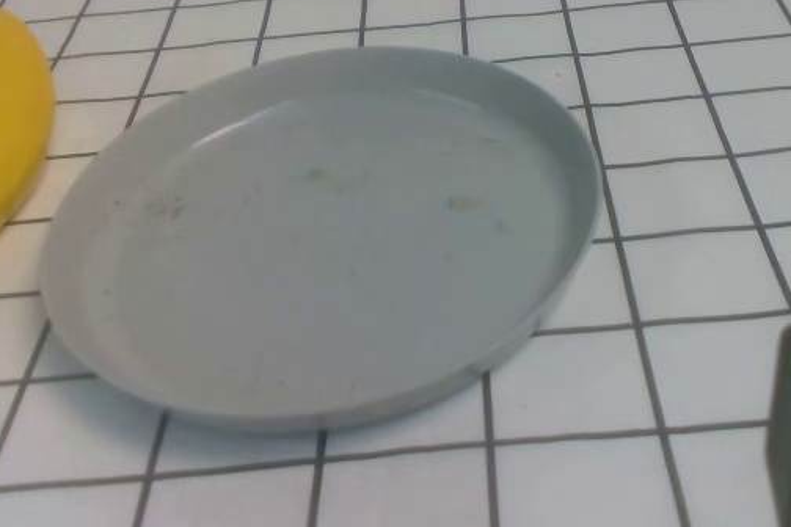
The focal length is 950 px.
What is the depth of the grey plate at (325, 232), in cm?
30.9
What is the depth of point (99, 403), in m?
0.292
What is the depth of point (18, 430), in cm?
28.8
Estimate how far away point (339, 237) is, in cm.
33.4
